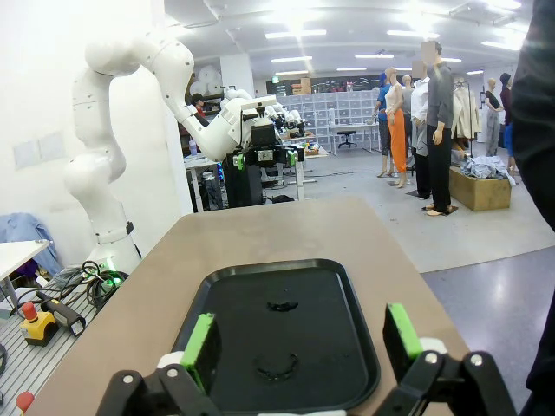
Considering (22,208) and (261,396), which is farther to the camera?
(22,208)

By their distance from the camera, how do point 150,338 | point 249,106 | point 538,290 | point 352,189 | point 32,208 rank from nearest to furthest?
1. point 150,338
2. point 249,106
3. point 538,290
4. point 32,208
5. point 352,189

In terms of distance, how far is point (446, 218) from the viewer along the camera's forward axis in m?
2.858

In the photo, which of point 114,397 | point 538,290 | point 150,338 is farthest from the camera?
point 538,290

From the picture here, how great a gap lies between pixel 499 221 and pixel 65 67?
3.913 meters

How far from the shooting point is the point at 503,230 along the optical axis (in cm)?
237.7

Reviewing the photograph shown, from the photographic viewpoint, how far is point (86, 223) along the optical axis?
2.052 metres

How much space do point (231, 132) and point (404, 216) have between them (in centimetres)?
279.6

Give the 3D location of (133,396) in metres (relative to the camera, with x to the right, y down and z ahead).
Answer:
(-0.046, 0.060, 0.087)

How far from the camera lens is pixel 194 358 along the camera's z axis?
11.4 centimetres

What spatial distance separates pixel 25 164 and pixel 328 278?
248.2cm

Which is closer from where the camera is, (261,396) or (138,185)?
(261,396)

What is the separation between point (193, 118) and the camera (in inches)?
29.62

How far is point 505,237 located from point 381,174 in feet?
8.874

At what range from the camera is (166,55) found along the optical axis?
683 millimetres

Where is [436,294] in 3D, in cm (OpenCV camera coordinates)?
(104.2, 48.3, 178.1)

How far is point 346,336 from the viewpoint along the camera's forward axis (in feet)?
1.236

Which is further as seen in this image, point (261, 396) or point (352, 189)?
point (352, 189)

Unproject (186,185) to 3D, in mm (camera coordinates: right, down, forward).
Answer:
(-592, -229, 2136)

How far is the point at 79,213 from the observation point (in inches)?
79.71

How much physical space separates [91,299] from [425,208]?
126.98 inches

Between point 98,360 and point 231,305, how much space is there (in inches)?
8.96

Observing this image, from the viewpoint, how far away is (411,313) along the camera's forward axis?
39.5 centimetres
